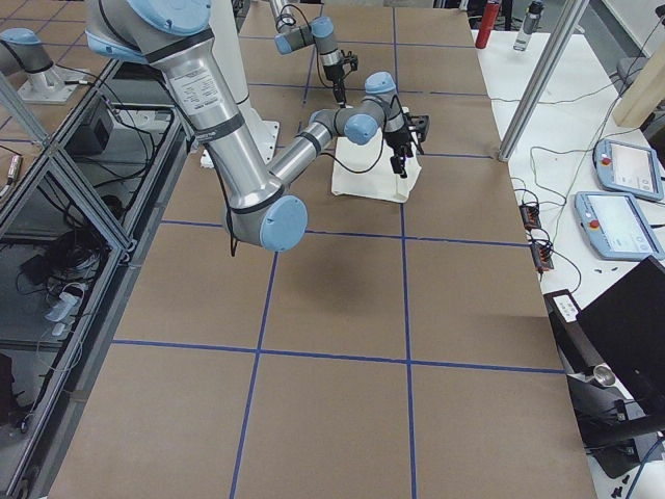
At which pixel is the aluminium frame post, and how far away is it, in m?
(569, 20), 1.019 m
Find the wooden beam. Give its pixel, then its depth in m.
(645, 93), 1.583 m
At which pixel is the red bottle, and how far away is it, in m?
(488, 19), 1.975 m
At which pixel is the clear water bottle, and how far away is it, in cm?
(530, 22), 197.3 cm
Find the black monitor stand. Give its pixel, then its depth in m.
(612, 349), 0.931 m
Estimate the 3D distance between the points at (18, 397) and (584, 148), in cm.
263.7
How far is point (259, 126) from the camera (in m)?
1.40
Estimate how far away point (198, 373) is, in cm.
98.8
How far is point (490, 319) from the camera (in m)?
1.08
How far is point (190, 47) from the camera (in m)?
0.58
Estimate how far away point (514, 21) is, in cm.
199.1
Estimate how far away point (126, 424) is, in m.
0.92
